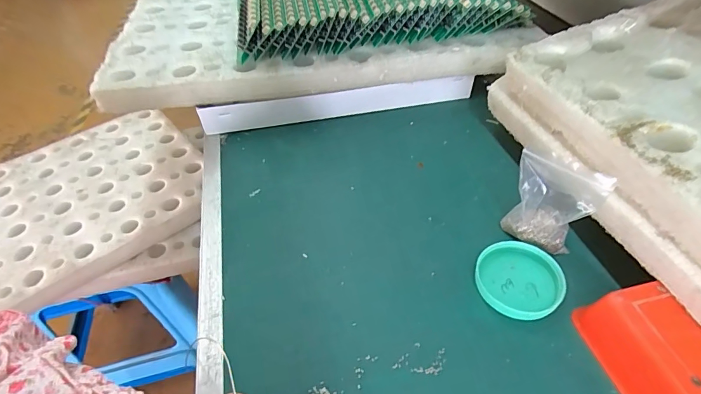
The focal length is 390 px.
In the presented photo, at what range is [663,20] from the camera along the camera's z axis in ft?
1.248

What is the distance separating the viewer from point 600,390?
0.865 feet

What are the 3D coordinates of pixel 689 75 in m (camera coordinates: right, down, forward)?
(0.279, -0.099, 0.317)

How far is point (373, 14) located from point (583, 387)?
16.22 inches

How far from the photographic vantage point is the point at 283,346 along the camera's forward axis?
0.974 ft

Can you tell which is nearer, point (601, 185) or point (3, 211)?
point (601, 185)

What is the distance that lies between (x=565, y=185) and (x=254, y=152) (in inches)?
12.96

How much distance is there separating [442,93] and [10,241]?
2.261ft

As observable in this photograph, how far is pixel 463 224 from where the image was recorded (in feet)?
1.239

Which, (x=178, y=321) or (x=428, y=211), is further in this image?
(x=178, y=321)

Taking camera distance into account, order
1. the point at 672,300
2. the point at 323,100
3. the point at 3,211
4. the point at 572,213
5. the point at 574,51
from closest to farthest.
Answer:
the point at 672,300, the point at 572,213, the point at 574,51, the point at 323,100, the point at 3,211

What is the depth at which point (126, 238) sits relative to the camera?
1.970 ft

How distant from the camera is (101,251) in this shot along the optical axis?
585mm

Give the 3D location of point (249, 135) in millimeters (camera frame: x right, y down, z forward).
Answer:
(-127, -78, 486)

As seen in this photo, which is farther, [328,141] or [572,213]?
[328,141]

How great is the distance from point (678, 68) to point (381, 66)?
0.916 feet

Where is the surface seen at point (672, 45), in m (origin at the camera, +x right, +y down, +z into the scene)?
(0.290, -0.136, 0.347)

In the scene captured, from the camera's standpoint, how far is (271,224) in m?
0.391

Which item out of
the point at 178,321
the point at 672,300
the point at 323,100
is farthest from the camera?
the point at 178,321

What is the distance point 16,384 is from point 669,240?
0.424 m

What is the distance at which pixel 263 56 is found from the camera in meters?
0.460

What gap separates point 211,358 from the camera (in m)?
0.290

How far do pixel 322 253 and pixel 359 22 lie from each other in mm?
280
